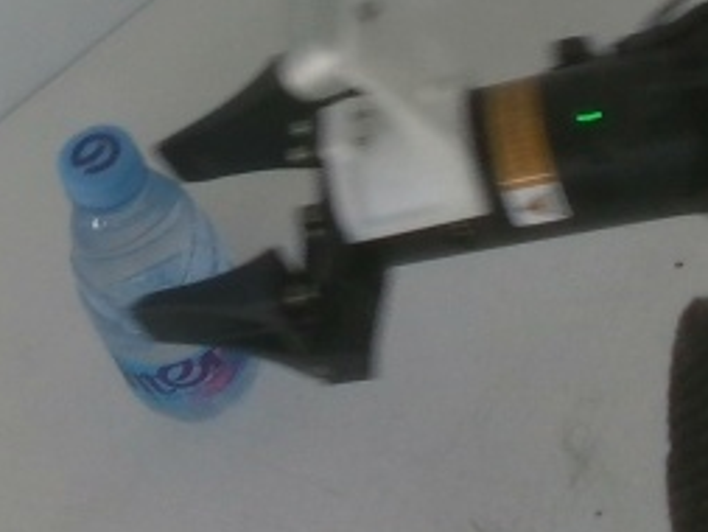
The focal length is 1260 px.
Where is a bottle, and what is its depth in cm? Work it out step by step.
Location: (146, 273)
Edge pixels: (83, 306), (219, 238)
Apparent span = √((219 − 83)² + (306 − 238)²) = 152 px
True span ≈ 6.0 cm
Distance = focal length × true span / apparent span = 1260 × 6.0 / 152 = 49.7 cm
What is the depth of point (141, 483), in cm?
57.5
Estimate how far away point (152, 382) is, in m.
0.547
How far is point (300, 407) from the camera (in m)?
0.578
